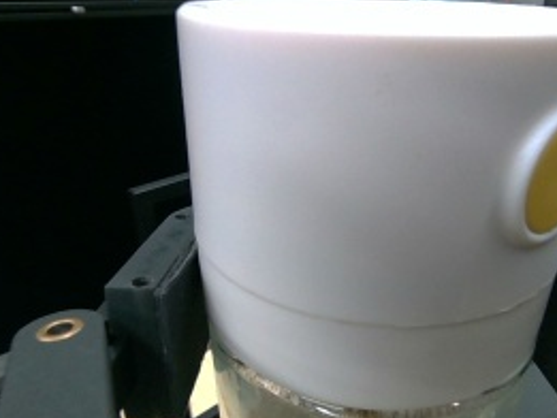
How far away does the point at (x=37, y=88) sit from the point where this was shot? -> The camera is 1.14 m from the point at (x=37, y=88).
Along the viewing direction, how far away is the point at (x=139, y=75)? -> About 1.28 m.
Depth of the point at (x=75, y=203) from the viewer? -> Roughly 1.26 m from the viewpoint.
Guess how far the point at (x=94, y=167) is from the lens. -> Looks like 1.26 m.
Please tell me the depth of the point at (x=22, y=137) as seen from the camera. -> Roughly 1.15 m from the viewpoint.
From this vantage point, how far off is the point at (x=35, y=242)? -> Roughly 1.23 m from the viewpoint.
Compute the depth of the point at (x=80, y=79) in camera coordinates. -> 1.19 m.
